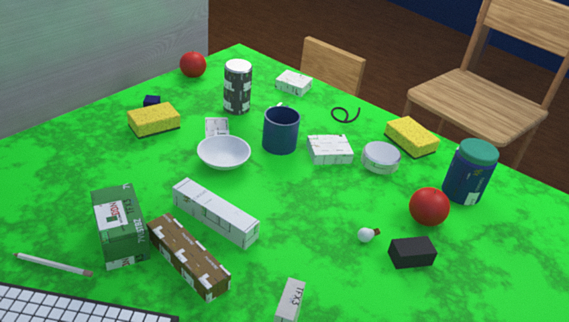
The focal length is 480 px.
Question: How far away from the viewer does the box near (293,83) sit? Tell me briefly.
Answer: Roughly 127.6 centimeters from the viewpoint.

Question: How far away from the viewer does the bulb near (368,234) sit? Tell me briefly.
Answer: Roughly 87.4 centimeters from the viewpoint.

Question: How far away from the viewer does pixel (384,272) sit? Tell me briefly.
Answer: Roughly 83.9 centimeters from the viewpoint.

Question: How far away from the viewer does the jar near (470,171) sit? Tell me briefly.
Answer: Roughly 94.7 centimeters from the viewpoint.

Question: How far away from the viewer does pixel (192,240) sit? Tell me briefly.
Answer: Roughly 80.1 centimeters from the viewpoint.

Question: How far away from the viewer does pixel (172,292) sit? Tell me briefly.
Answer: Roughly 76.2 centimeters from the viewpoint.

